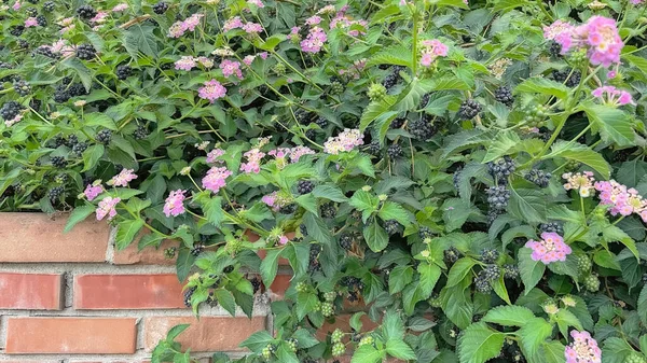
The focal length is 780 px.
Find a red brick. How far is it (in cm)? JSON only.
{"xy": [70, 335], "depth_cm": 114.8}
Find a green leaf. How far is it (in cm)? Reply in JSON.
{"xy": [581, 156], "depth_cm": 85.4}
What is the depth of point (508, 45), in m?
1.082
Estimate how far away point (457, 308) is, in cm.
96.2
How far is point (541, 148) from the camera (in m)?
0.883
